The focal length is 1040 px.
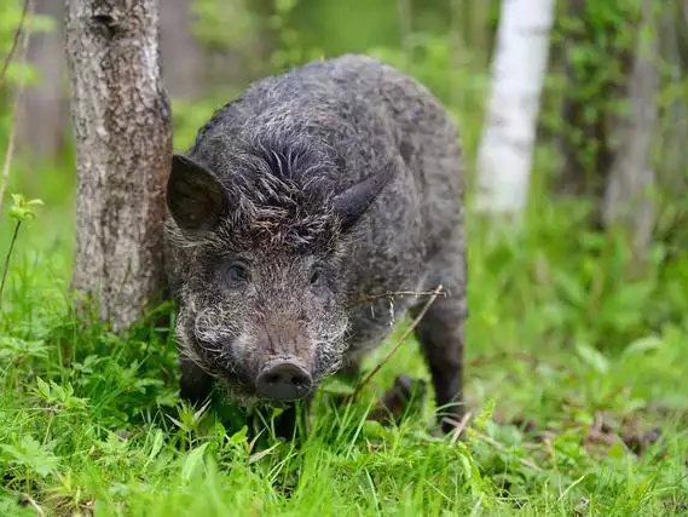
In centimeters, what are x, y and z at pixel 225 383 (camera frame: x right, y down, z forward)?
(-45, 47, 395)

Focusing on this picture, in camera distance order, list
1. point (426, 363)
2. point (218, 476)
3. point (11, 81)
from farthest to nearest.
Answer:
point (11, 81) → point (426, 363) → point (218, 476)

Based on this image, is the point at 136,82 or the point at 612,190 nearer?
the point at 136,82

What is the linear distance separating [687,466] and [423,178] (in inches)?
72.9

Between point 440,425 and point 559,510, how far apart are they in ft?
3.48

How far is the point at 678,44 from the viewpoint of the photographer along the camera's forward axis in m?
7.83

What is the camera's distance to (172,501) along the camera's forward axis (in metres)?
2.94

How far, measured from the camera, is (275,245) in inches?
156

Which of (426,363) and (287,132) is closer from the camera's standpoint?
(287,132)

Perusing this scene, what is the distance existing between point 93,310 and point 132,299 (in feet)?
0.56

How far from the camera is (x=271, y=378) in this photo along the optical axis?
353cm

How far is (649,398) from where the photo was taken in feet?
19.2

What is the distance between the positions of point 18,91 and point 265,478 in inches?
86.0

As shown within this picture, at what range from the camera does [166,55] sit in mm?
13723

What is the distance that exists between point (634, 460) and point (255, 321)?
6.39ft

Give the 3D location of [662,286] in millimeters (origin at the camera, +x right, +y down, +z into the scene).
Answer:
(2292, 200, 7552)

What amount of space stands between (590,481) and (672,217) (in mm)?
3961

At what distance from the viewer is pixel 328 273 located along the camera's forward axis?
413cm

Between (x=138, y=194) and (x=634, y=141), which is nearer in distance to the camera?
(x=138, y=194)

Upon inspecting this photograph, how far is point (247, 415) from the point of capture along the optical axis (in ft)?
13.5

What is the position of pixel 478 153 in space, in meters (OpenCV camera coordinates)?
(1.11, -0.87, 8.64)

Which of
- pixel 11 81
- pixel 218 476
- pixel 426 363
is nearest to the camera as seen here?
pixel 218 476

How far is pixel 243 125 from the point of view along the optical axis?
4.34 m
